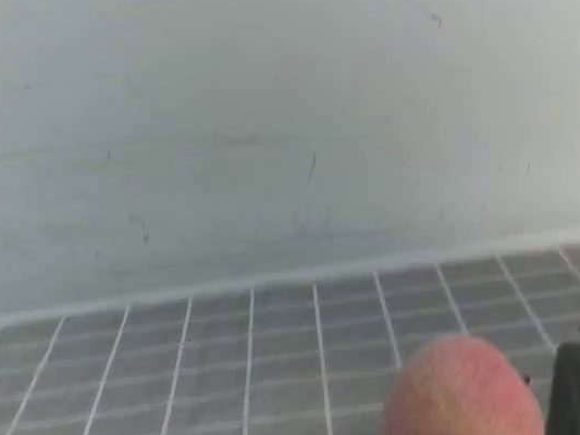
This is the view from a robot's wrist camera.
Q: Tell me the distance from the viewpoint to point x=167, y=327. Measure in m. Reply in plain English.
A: 0.657 m, roughly.
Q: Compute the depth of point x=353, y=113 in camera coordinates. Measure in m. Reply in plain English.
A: That's 0.752 m.
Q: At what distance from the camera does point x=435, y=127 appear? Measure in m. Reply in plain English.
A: 0.767 m, roughly.
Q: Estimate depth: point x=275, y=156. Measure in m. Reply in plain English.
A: The camera is 0.753 m from point x=275, y=156.
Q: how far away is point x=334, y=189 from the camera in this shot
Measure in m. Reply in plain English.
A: Around 0.771 m.
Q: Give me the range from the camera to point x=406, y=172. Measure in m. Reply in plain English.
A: Approximately 0.776 m.
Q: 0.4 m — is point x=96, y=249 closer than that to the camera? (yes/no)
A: no
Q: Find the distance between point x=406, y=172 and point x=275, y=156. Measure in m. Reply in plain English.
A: About 0.106 m, straight-line.
